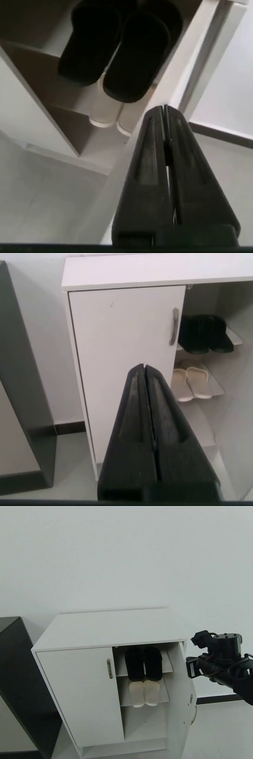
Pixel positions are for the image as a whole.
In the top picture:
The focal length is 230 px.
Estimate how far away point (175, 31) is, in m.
0.433
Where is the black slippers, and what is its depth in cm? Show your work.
Position in the image: (141, 52)
Endpoints: (73, 25), (166, 58)
Span in pixels = √((166 − 73)² + (58 − 25)²) = 99 px
Real span ≈ 18.8 cm
Distance from the camera = focal length × real span / span in pixels = 230 × 18.8 / 99 = 43.7 cm
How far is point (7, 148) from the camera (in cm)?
97.9
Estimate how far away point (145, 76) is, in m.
0.405
